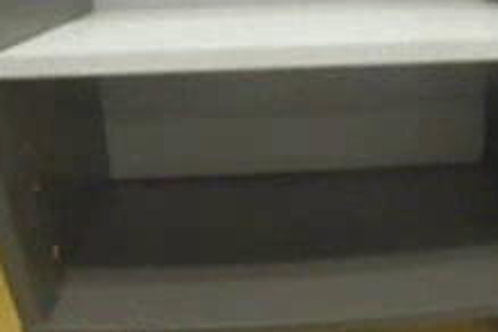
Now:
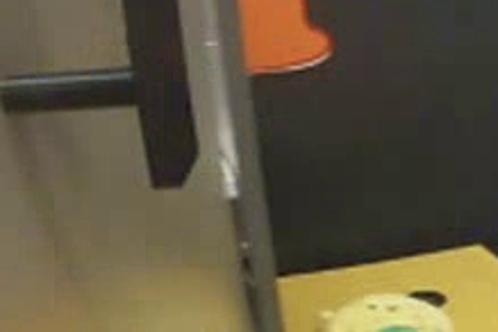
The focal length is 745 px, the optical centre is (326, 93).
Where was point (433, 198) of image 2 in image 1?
out of view
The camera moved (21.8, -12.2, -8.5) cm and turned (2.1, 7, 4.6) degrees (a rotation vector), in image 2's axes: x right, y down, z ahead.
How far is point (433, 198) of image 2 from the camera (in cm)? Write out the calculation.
Match in image 1: out of view, so can't triangulate
Depth by eye ≈ 109.7 cm
